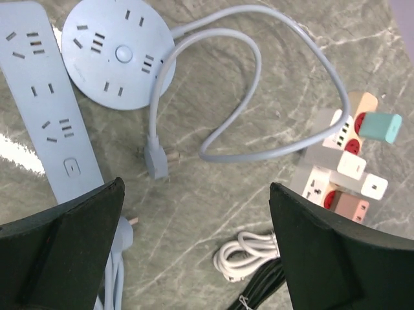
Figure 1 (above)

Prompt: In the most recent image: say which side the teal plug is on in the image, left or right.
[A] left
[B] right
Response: B

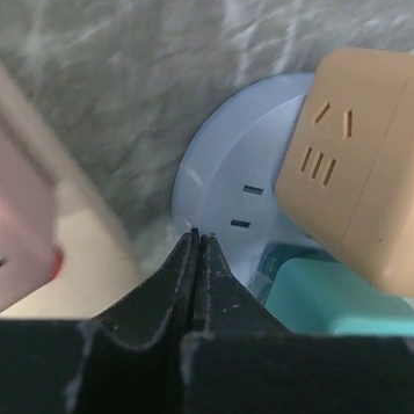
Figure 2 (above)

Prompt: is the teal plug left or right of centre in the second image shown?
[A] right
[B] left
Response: A

